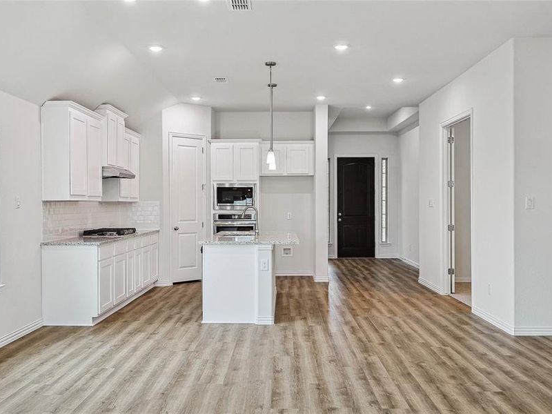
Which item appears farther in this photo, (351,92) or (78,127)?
(351,92)

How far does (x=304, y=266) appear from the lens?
797cm

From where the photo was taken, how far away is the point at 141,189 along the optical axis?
7.10 meters

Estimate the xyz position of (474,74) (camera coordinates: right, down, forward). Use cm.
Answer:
(229, -153, 529)

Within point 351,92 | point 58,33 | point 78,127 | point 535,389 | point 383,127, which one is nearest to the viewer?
point 535,389

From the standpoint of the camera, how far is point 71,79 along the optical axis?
4.58m

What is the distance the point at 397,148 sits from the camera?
10.2 meters

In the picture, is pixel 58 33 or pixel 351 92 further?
pixel 351 92

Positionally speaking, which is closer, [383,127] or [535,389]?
[535,389]

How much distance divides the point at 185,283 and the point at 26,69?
4.19 m

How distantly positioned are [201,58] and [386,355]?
3600 millimetres

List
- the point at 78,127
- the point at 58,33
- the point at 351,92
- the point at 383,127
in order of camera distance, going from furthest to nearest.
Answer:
the point at 383,127 > the point at 351,92 > the point at 78,127 > the point at 58,33

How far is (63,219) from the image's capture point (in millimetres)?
5273

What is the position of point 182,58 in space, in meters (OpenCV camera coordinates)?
(-1.04, -1.65, 5.04)

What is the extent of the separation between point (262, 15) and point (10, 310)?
352 cm

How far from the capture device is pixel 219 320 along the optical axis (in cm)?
491

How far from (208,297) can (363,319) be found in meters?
1.74

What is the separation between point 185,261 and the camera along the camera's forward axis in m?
7.29

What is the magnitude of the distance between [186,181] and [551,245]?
5.06 meters

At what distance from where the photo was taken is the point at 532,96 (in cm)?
445

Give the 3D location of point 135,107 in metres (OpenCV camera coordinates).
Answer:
(-1.96, -1.38, 6.32)

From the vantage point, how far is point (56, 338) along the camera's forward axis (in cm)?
433

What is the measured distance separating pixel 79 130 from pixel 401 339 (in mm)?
3965
